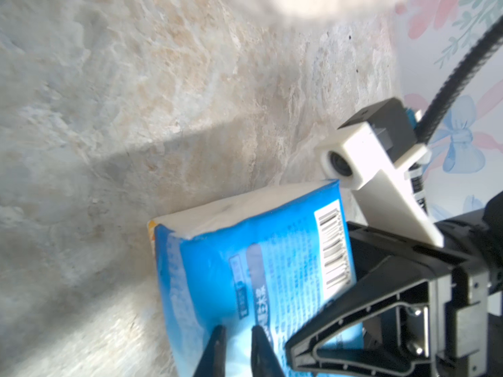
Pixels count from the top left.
(1) If the blue tissue pack were turned to face toward the white barcode, which way would it face in the image, right or left?
Solution: Right
(2) Swinging the camera to the left, is the white barcode lost from view later or earlier than the middle of the current shot?
Solution: Earlier
